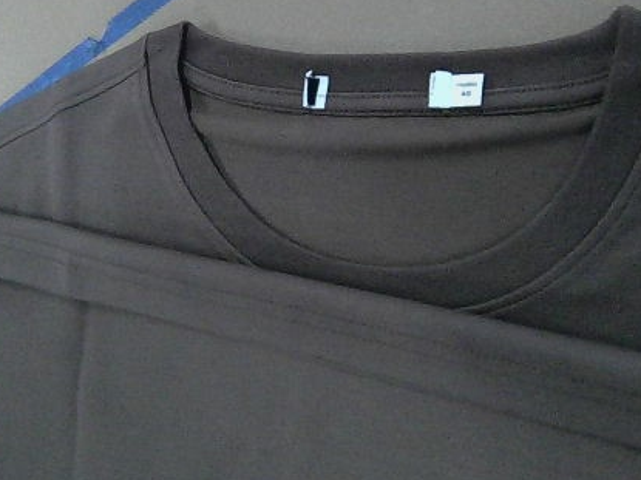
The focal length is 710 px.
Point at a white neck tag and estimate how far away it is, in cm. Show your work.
Position in the image: (451, 91)
Endpoints: (430, 88), (482, 88)
Apparent size = 482 - 430 = 52 px
True size ≈ 1.9 cm
Distance from the camera = focal length · true size / apparent size = 710 · 1.9 / 52 = 25.9 cm
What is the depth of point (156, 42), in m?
0.306
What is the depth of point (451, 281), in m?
0.263
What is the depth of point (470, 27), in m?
0.257
